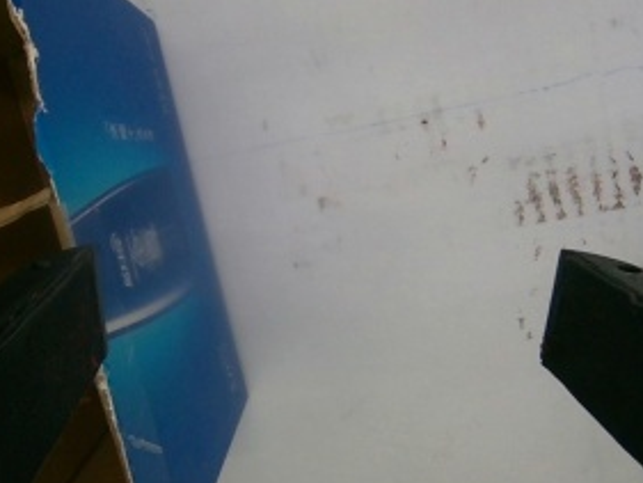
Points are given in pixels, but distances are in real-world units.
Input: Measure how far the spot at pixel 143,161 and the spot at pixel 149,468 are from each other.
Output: 130 millimetres.
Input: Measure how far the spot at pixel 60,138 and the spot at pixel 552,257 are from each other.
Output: 277 millimetres.
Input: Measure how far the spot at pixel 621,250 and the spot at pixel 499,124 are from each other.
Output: 105 millimetres.
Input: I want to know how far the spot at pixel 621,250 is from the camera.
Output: 312 millimetres.
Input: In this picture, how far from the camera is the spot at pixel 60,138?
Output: 152 millimetres.
